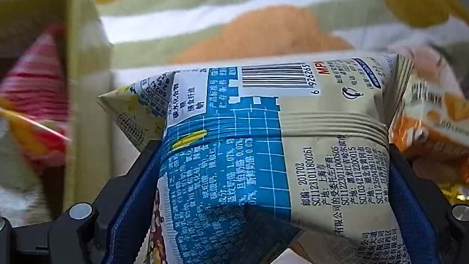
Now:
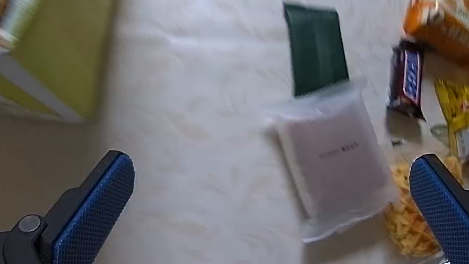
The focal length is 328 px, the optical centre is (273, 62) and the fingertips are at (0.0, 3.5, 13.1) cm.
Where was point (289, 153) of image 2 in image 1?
out of view
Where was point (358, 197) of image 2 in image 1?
out of view
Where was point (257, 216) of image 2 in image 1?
out of view
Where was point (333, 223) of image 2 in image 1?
out of view
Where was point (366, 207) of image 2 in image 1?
out of view
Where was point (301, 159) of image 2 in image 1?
out of view
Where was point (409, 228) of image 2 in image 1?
out of view
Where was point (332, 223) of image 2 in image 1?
out of view
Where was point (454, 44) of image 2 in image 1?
[440, 154]
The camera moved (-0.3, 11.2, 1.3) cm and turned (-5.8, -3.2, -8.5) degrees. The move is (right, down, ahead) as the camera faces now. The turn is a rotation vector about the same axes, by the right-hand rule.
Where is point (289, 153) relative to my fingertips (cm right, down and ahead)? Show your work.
Match in image 1: out of view, so can't triangulate
Depth by eye ≈ 24.0 cm
Right of the camera = (x − centre x) × depth ÷ focal length = (289 − 273) × 24.0 ÷ 328 = 1.2 cm
Down from the camera = (y − centre y) × depth ÷ focal length = (153 − 62) × 24.0 ÷ 328 = 6.7 cm
Offset = (right, down, depth) − fingertips = (1.2, 6.7, 24.0) − (0.0, 3.5, 13.1) = (1.2, 3.2, 10.9) cm
Between the fingers? no
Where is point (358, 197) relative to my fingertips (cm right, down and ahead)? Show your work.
Match in image 1: out of view, so can't triangulate
Depth by eye ≈ 22.4 cm
Right of the camera ≈ 6.4 cm
Down from the camera ≈ 10.1 cm
Offset = (right, down, depth) − fingertips = (6.4, 10.1, 22.4) − (0.0, 3.5, 13.1) = (6.4, 6.6, 9.3) cm
Between the fingers? no
